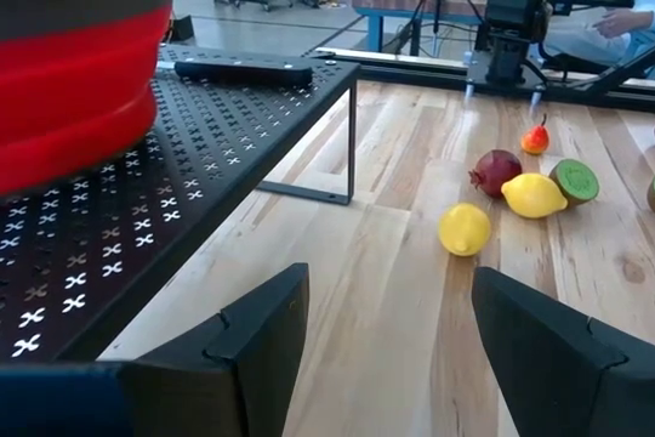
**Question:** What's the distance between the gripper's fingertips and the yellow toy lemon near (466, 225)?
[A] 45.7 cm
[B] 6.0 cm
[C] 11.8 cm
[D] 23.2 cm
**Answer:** D

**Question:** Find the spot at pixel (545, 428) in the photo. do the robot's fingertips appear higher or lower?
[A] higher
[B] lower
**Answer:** A

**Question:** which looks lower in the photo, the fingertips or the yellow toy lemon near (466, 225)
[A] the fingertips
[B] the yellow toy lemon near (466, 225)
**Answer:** A

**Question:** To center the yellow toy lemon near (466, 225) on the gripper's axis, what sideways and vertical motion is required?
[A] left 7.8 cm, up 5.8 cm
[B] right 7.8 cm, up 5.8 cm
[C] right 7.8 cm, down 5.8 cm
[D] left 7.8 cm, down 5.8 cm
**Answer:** C

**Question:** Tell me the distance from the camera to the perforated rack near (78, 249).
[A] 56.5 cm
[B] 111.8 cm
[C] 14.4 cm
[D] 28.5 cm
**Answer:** C

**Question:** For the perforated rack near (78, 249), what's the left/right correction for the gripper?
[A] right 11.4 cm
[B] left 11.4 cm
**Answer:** B

